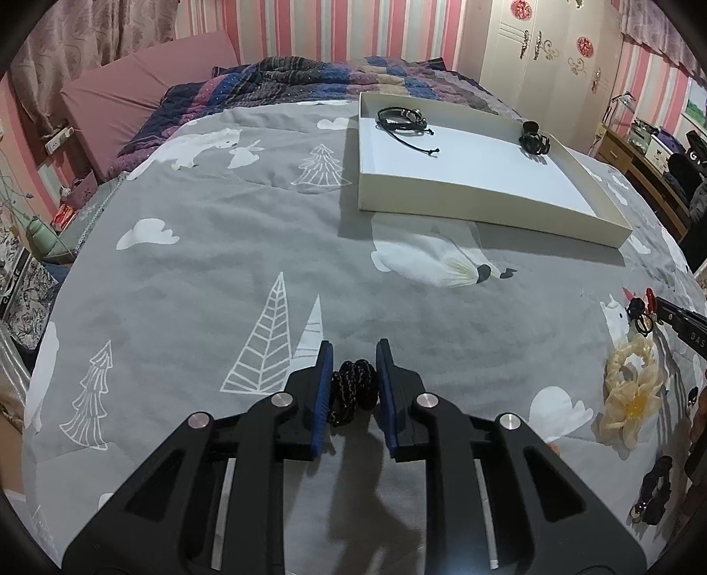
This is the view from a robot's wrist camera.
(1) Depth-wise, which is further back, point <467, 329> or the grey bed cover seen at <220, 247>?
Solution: grey bed cover seen at <220, 247>
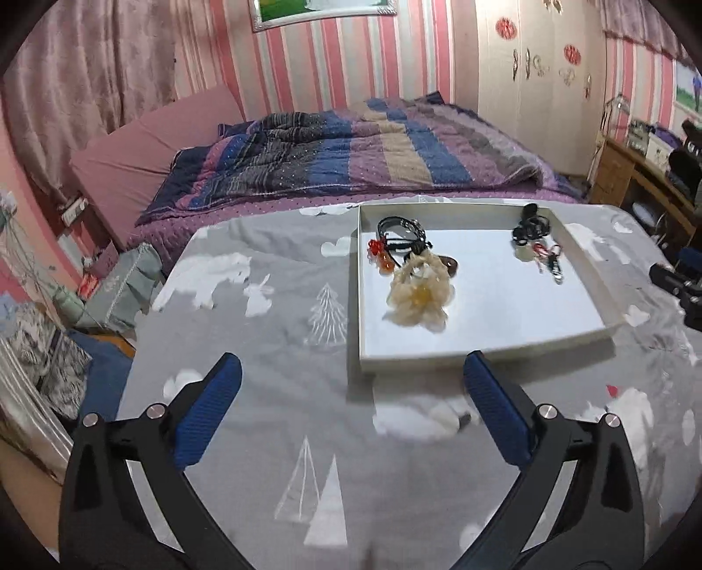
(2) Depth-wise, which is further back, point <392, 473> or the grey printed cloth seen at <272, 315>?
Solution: grey printed cloth seen at <272, 315>
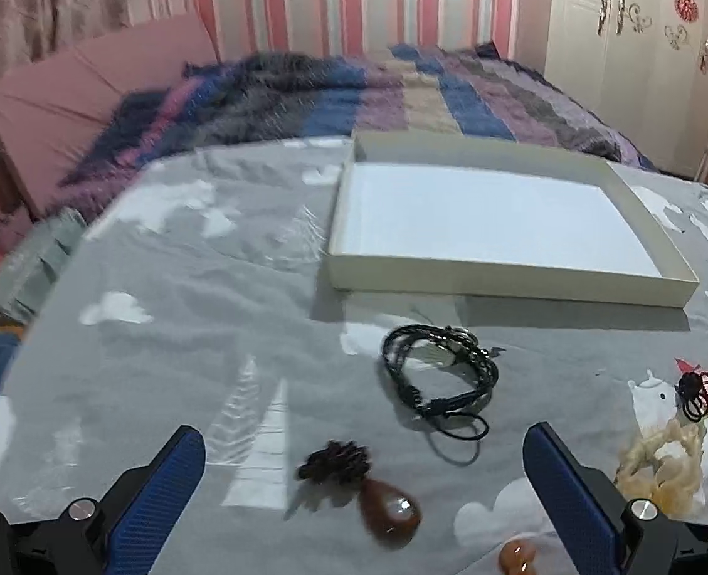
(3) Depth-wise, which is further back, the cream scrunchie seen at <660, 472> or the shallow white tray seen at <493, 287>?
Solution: shallow white tray
